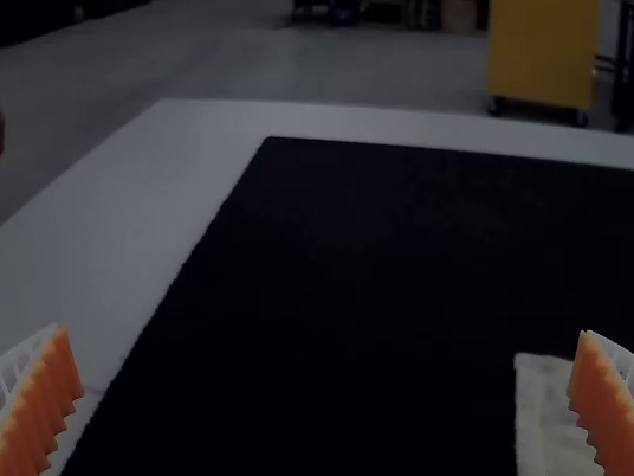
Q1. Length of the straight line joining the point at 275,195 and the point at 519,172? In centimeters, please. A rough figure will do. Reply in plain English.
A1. ~32cm

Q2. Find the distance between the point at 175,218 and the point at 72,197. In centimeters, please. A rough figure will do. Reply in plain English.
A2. Around 15cm.

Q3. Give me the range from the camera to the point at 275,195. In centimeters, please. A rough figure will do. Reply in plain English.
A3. I'd estimate 71cm.

